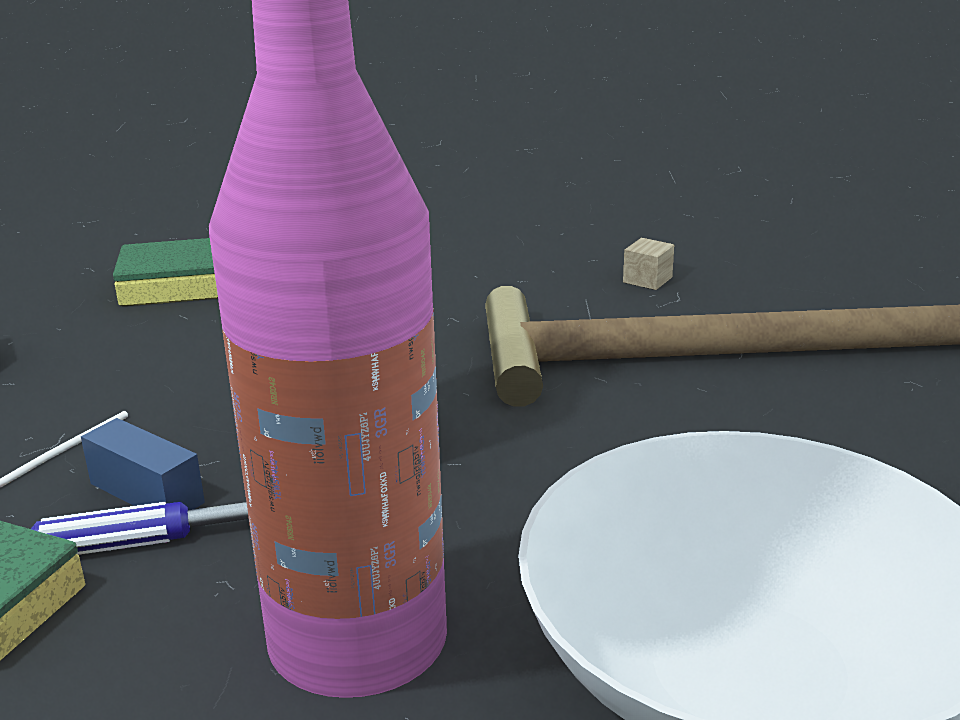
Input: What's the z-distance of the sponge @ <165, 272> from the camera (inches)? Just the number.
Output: 30.3
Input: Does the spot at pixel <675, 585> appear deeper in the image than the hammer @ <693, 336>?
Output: No
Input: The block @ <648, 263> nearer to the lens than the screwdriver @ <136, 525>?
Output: No
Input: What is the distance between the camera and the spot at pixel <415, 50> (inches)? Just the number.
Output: 57.4
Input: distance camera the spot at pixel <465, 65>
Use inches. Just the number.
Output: 54.3
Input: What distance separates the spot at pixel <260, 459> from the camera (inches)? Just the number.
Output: 16.0
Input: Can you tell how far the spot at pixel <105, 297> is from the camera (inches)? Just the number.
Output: 31.2
